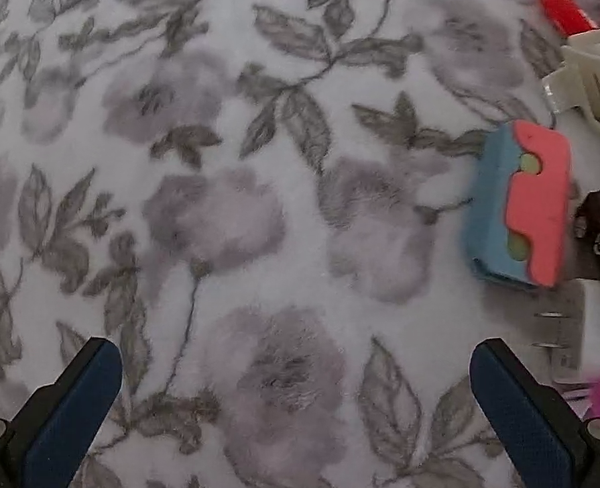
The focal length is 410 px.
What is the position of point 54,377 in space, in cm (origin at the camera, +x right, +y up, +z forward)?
(-11.6, -6.5, 16.4)

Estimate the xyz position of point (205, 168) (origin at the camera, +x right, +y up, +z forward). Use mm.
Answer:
(-43, 34, 181)

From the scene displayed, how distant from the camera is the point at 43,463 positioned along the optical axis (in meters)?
0.06

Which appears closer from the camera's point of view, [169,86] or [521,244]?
[521,244]

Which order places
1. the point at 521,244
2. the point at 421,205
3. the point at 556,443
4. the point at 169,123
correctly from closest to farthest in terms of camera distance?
1. the point at 556,443
2. the point at 521,244
3. the point at 421,205
4. the point at 169,123

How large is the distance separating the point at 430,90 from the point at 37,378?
0.776 ft

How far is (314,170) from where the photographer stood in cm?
17.6

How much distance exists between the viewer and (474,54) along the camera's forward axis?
0.18 meters

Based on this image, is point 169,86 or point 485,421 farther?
point 169,86

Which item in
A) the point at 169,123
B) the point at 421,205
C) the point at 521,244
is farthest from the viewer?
the point at 169,123

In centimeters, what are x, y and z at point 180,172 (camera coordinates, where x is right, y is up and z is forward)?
(-5.5, 3.3, 18.1)

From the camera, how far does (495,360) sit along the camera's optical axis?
3.81 inches

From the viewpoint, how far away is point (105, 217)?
18.0 cm

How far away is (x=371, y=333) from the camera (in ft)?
0.52

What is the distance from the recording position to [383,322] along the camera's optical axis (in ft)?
0.52

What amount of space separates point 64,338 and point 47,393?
0.351ft

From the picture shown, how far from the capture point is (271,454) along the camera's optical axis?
14.8cm

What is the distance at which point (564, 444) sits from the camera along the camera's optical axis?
0.06m

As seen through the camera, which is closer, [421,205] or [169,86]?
[421,205]

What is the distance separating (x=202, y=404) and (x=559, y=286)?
0.16 m

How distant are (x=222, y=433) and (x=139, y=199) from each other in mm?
110

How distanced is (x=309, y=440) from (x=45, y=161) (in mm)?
193

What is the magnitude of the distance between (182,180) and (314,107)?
0.228 feet
